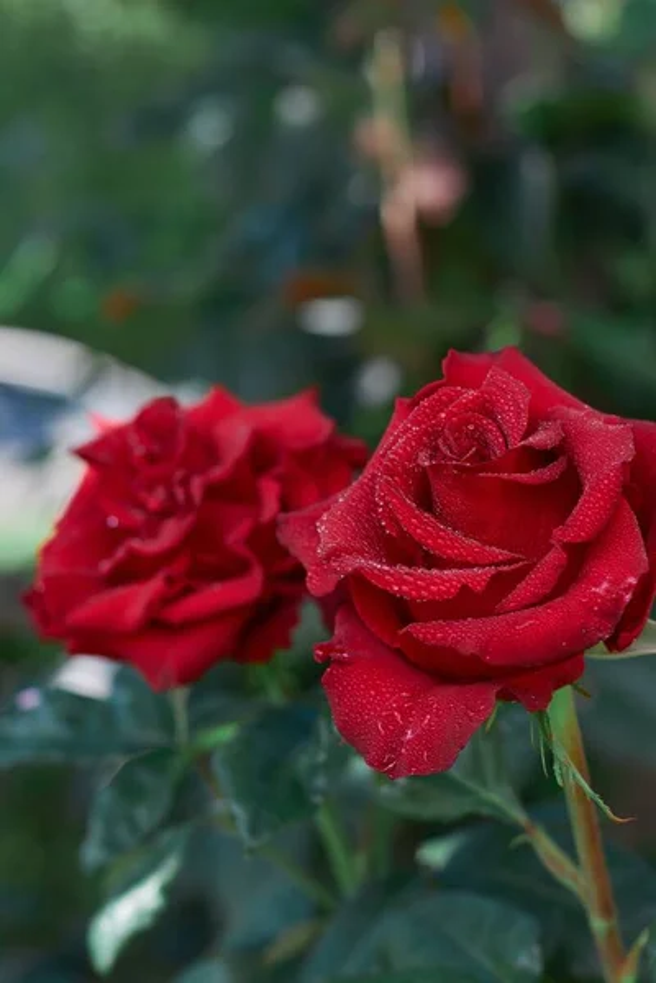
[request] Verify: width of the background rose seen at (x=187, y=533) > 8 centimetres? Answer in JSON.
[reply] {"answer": true}
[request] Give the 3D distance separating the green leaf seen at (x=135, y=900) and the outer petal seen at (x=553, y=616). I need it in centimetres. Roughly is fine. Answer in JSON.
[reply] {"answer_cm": 24}
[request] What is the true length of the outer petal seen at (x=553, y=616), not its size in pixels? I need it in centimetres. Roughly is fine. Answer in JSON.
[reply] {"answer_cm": 6}
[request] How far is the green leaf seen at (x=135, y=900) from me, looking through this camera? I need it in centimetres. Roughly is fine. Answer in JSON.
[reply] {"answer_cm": 61}
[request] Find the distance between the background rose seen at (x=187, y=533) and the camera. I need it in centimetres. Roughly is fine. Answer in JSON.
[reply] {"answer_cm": 55}
